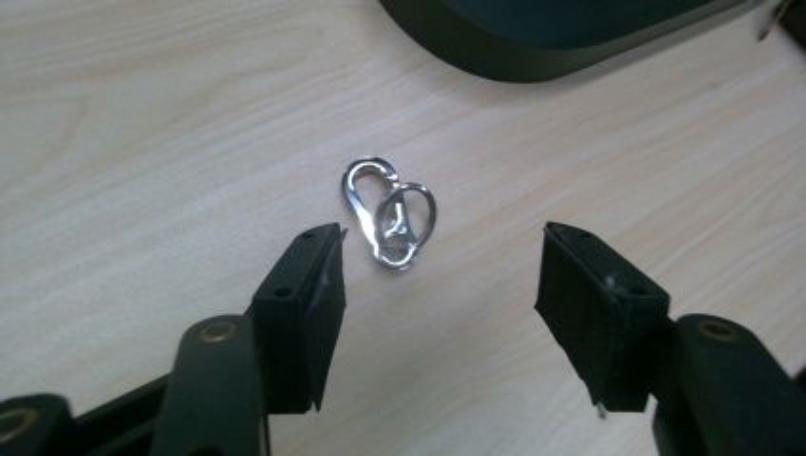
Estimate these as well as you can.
> Let's figure out how wide the small silver carabiner clip at (396, 244) is.
The width across the small silver carabiner clip at (396, 244) works out to 1.3 inches.
> The small silver carabiner clip at (396, 244): how long?
The maximum extent of the small silver carabiner clip at (396, 244) is roughly 1.8 inches.
